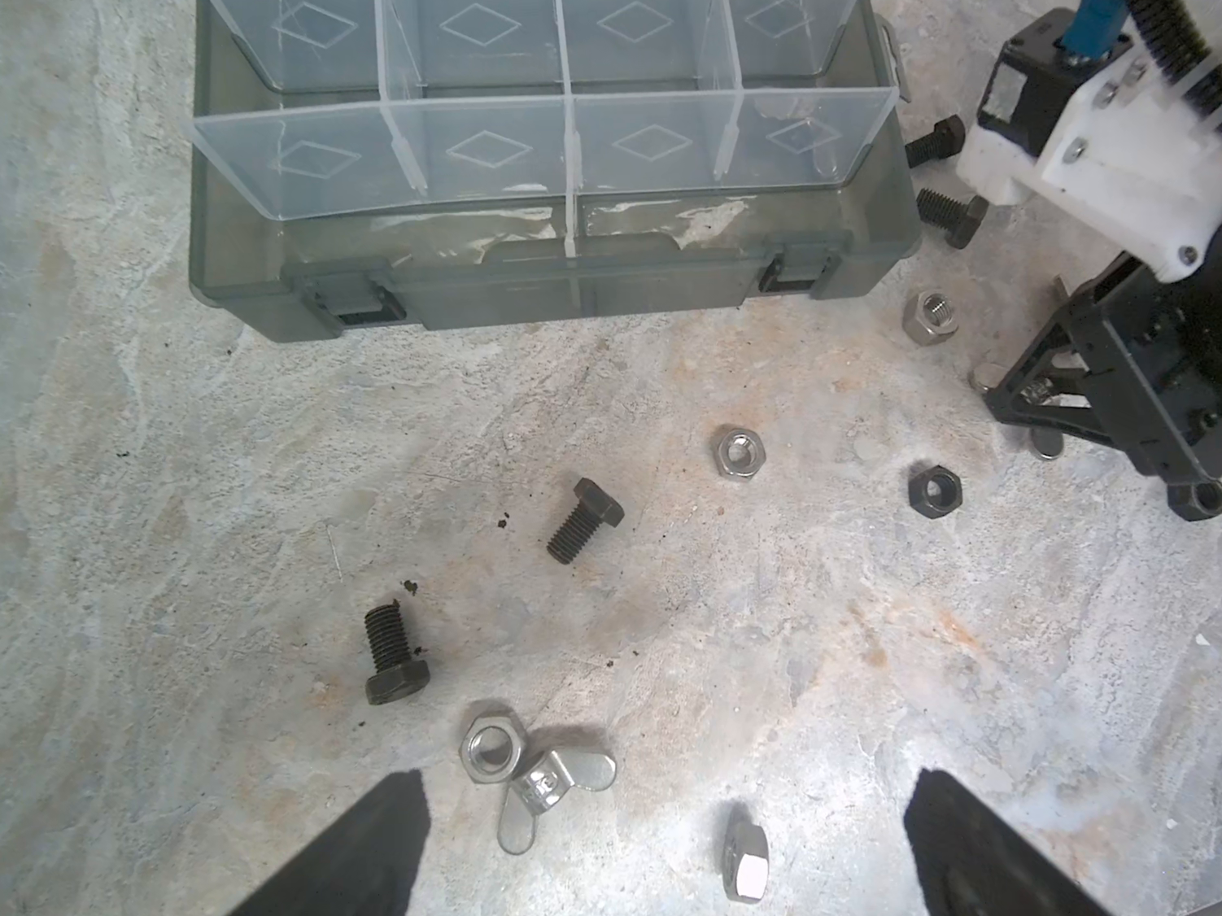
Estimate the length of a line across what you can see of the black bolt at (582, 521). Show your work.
Physical size ≈ 3.5 cm
Edges: (552, 556), (606, 494)
Size in the image = √((606 - 552)² + (556 - 494)²) = 82 px
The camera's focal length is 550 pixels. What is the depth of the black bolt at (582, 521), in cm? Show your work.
Distance from the camera = focal length · physical size / size in the image = 550 · 3.5 / 82 = 23.5 cm
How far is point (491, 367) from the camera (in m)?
0.261
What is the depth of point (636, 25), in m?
0.266
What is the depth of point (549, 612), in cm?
24.3
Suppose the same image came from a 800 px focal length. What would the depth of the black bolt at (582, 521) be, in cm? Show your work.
Distance from the camera = focal length · physical size / size in the image = 800 · 3.5 / 82 = 34.1 cm
